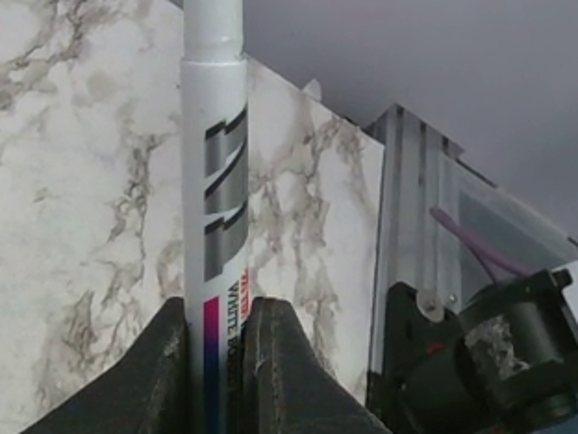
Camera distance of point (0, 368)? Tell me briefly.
Seen from the camera, point (0, 368) lies at a depth of 40.8 centimetres.
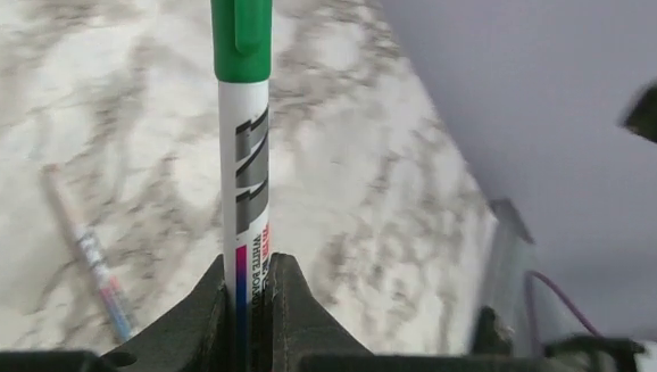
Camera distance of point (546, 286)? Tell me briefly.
Seen from the camera, point (546, 286) lies at a depth of 79.0 centimetres.
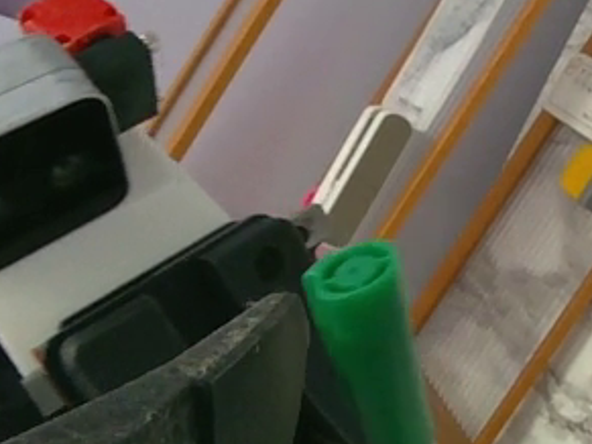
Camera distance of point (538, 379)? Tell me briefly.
Seen from the camera, point (538, 379) lies at a depth of 62.4 centimetres.
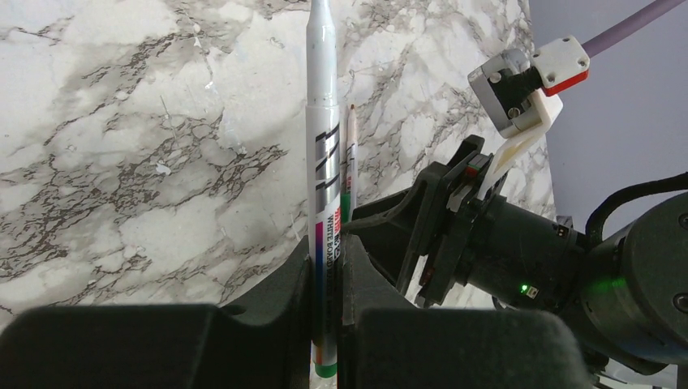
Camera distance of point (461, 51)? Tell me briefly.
Seen from the camera, point (461, 51) lies at a depth of 44.8 centimetres.
